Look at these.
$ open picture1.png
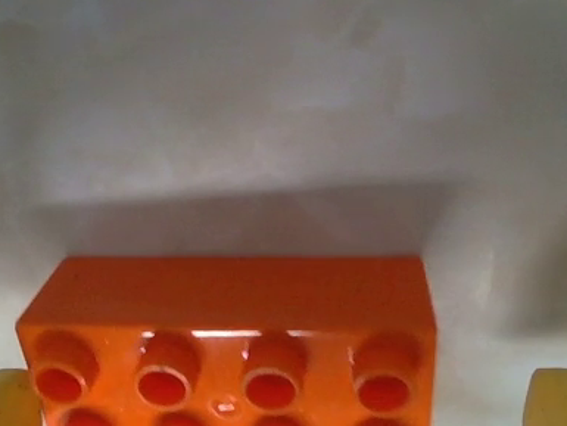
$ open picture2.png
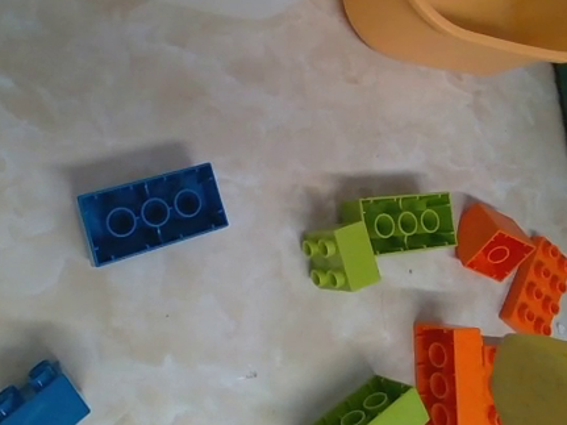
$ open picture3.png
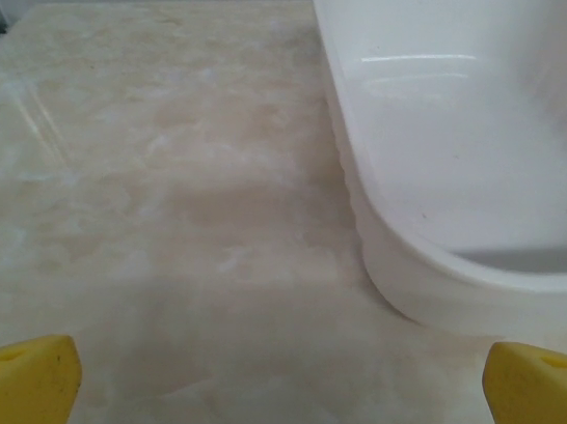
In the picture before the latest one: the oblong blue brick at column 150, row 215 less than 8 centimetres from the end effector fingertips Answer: No
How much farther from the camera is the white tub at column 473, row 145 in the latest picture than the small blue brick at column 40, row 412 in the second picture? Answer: 5.9 centimetres
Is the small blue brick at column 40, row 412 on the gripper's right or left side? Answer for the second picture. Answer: Left
